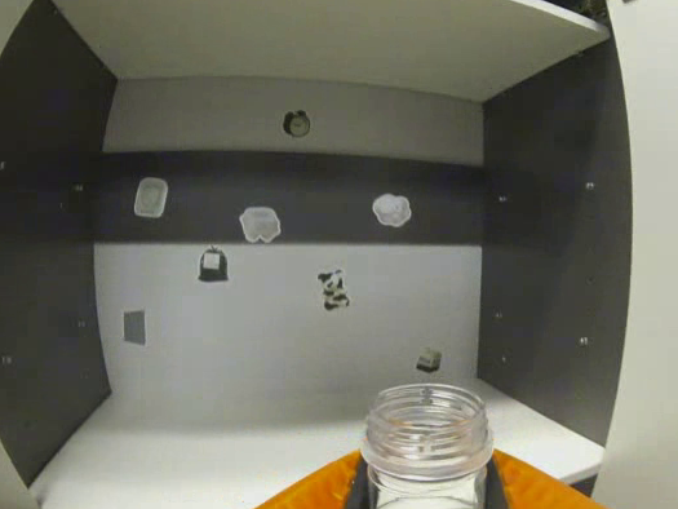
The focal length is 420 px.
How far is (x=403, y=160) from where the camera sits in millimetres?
473

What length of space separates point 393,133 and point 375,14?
0.19m

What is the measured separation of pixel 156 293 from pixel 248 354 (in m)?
0.13

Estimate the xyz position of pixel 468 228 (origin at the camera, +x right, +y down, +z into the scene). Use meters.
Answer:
(0.158, -0.038, 0.492)

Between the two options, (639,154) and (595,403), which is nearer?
(639,154)

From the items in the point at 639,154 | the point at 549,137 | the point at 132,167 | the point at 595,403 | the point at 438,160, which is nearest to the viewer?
the point at 639,154

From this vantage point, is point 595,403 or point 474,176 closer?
point 595,403

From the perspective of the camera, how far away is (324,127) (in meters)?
0.46

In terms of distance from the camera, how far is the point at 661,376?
0.690ft

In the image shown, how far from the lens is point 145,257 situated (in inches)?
17.15

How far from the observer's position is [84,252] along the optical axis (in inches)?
15.25

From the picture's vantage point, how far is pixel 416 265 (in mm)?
484

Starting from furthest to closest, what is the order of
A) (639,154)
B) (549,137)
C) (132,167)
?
(132,167) → (549,137) → (639,154)

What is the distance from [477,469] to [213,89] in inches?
18.97

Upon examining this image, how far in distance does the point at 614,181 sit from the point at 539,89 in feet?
0.55

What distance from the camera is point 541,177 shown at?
1.229 ft

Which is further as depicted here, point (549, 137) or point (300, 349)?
point (300, 349)

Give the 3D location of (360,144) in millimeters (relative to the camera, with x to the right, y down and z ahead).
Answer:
(22, -147, 469)

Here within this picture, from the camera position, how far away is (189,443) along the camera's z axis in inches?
13.53

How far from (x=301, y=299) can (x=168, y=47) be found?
1.141 ft

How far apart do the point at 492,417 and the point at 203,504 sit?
292mm

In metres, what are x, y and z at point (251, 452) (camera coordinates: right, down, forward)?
(-0.089, 0.200, 0.331)

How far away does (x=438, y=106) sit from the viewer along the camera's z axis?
48.1cm
